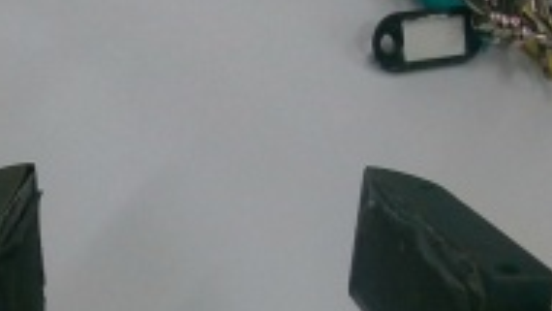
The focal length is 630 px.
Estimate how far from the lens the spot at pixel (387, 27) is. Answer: The spot at pixel (387, 27) sits 24.5 cm from the camera.
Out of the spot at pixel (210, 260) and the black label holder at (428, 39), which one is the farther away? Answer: Depth comparison of the spot at pixel (210, 260) and the black label holder at (428, 39): the farther is the black label holder at (428, 39).
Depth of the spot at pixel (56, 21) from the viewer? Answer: The distance from the camera to the spot at pixel (56, 21) comes out to 21.7 cm.
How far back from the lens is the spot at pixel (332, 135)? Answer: From the lens, the spot at pixel (332, 135) is about 22.4 cm away.
